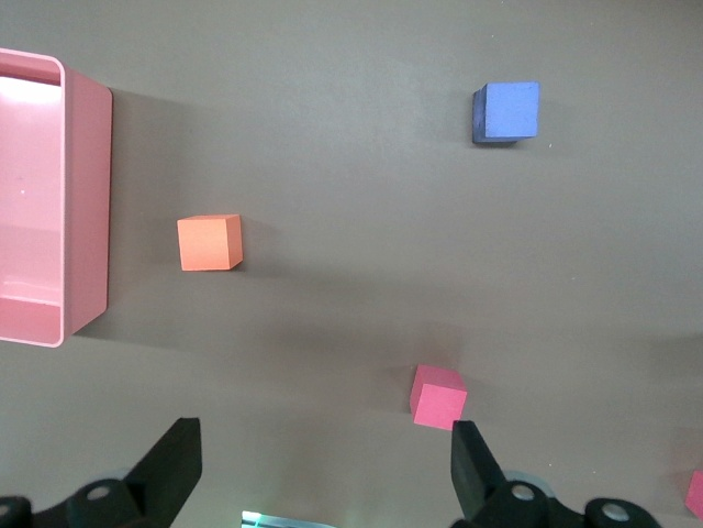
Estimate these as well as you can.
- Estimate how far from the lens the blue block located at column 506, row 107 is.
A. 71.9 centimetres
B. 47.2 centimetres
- B
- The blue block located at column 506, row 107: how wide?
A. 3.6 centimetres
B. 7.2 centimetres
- B
